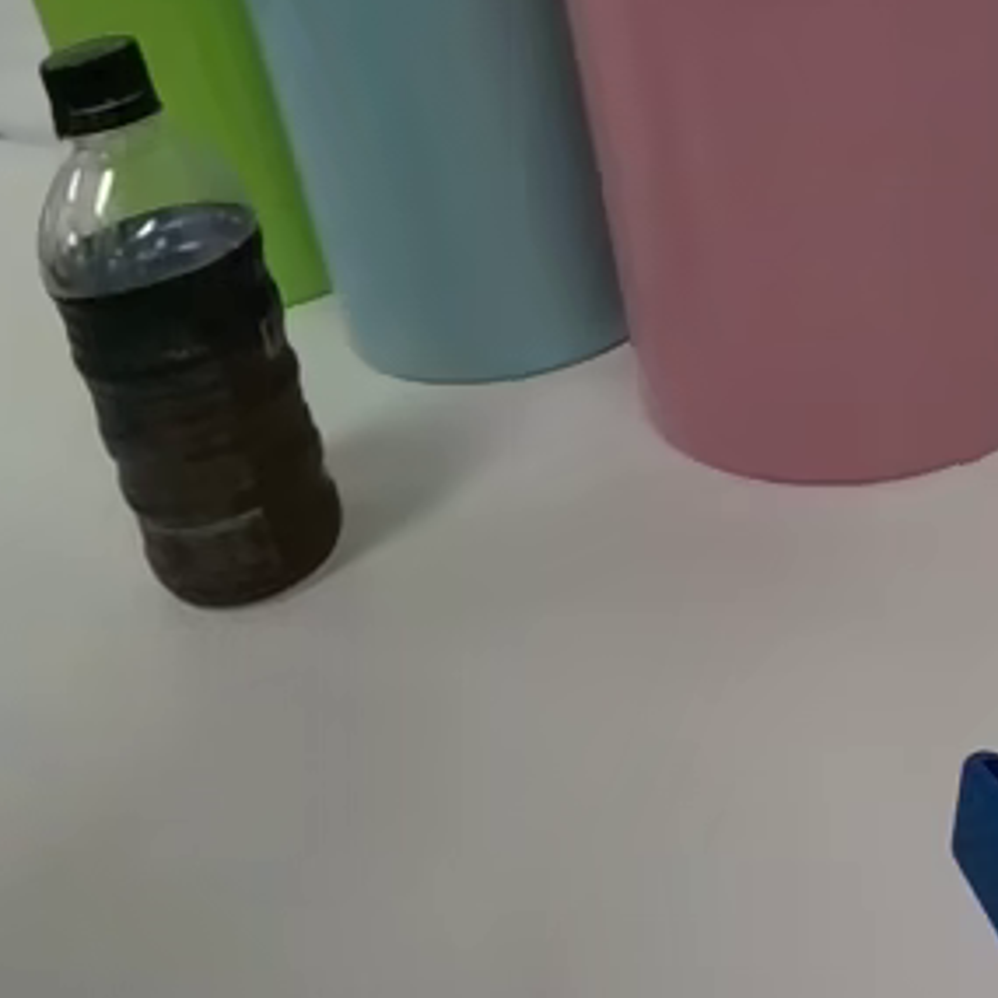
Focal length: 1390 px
Estimate the bottle's real width, not how big it looks in the image. Give it in millimetres. -> 63 mm, roughly.
What does the bottle measure lengthwise? Give it in millimetres. -> close to 183 mm
camera to the bottle distance pls
Give it in millimetres. -> That's 409 mm.
